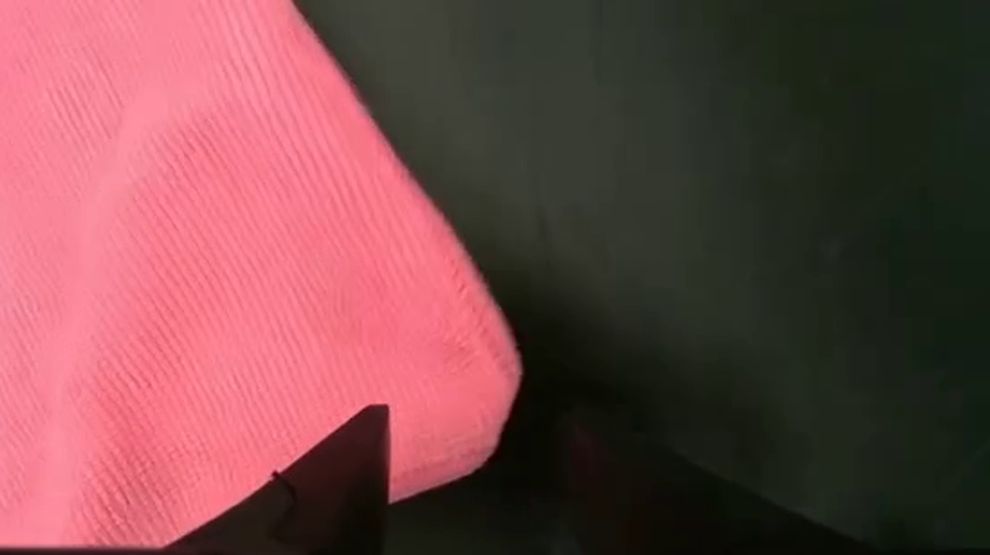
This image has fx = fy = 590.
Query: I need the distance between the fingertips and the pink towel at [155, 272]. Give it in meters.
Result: around 0.078 meters
